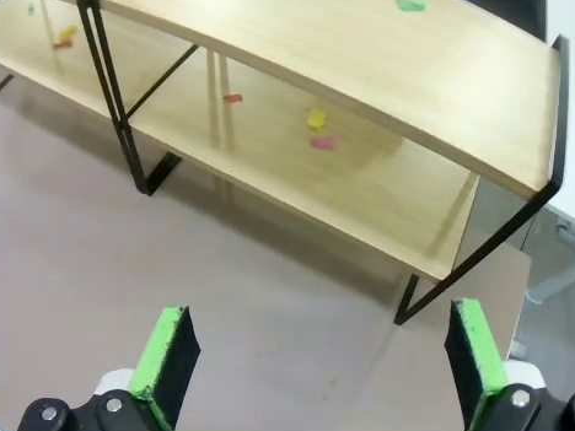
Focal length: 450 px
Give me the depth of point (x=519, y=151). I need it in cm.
approx. 28.8 centimeters
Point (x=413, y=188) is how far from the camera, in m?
approx. 0.478 meters
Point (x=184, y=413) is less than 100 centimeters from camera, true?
yes
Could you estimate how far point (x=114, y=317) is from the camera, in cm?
approx. 54.2 centimeters
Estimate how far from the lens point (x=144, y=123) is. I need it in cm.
approx. 48.9 centimeters
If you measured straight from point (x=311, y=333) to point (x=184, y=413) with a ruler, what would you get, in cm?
approx. 19.0 centimeters
